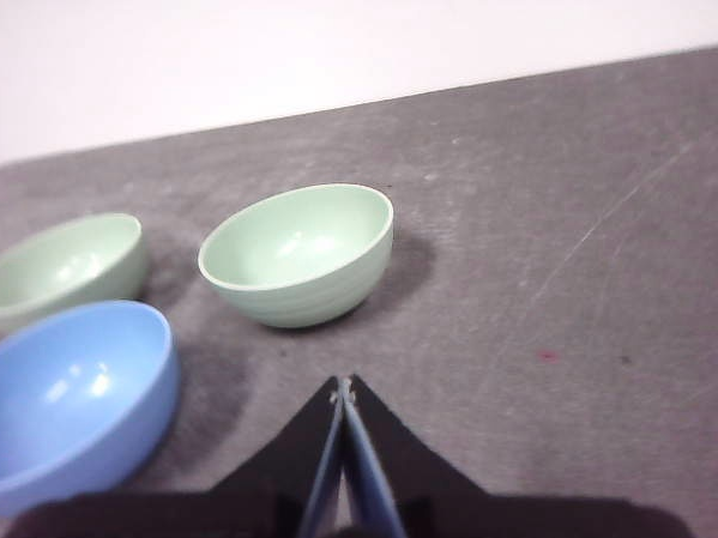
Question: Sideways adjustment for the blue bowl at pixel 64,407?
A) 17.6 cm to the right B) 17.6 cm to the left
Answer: B

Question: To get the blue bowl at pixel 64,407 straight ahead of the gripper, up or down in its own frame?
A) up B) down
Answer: B

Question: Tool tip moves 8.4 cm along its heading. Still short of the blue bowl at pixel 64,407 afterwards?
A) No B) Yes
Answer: B

